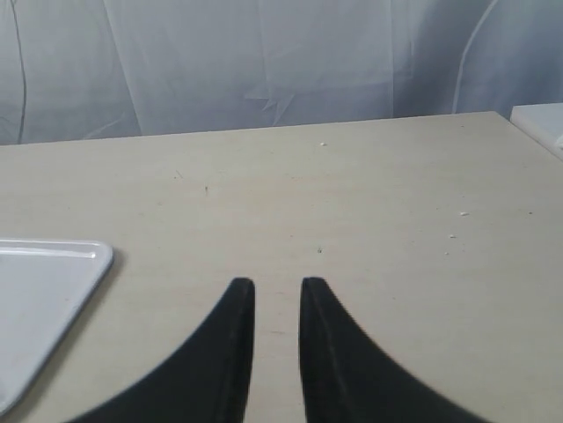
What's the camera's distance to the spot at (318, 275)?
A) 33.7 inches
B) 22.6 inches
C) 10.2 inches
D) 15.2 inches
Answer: D) 15.2 inches
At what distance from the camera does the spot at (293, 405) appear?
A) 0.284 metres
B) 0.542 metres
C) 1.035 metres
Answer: A) 0.284 metres
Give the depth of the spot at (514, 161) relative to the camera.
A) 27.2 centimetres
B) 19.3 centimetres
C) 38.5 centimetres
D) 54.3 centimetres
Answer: D) 54.3 centimetres
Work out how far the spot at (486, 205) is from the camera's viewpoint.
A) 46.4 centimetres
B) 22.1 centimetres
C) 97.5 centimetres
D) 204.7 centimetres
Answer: A) 46.4 centimetres
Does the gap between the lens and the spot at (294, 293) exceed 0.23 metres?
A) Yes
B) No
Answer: A) Yes
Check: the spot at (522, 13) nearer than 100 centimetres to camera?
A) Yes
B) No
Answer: A) Yes
